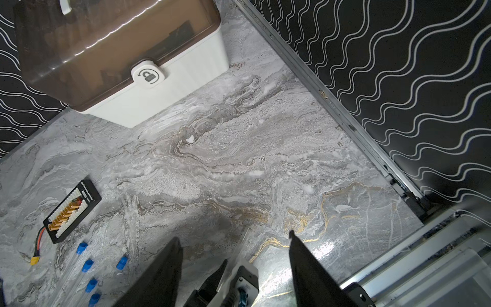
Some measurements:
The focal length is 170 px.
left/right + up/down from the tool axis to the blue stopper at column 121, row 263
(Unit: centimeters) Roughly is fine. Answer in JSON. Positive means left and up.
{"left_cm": 26, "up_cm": -30}

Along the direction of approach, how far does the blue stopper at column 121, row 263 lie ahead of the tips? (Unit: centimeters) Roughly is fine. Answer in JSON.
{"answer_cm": 17}

